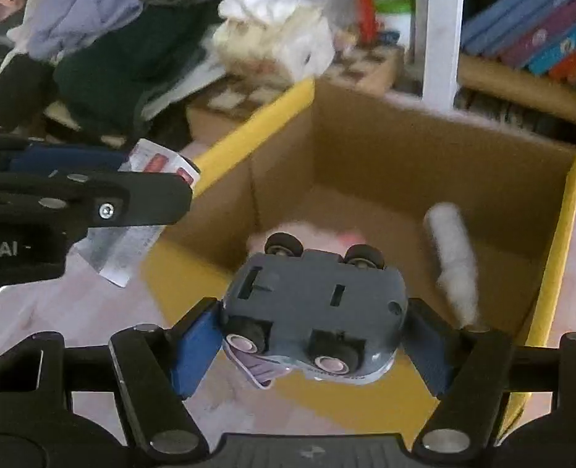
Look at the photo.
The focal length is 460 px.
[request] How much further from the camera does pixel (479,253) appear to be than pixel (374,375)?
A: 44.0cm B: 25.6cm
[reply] B
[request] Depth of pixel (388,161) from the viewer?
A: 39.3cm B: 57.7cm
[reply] A
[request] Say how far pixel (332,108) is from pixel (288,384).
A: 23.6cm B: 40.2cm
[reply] A
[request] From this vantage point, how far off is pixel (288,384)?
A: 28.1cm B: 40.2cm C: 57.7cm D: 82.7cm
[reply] A
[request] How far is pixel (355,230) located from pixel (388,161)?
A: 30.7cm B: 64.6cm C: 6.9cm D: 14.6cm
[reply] C
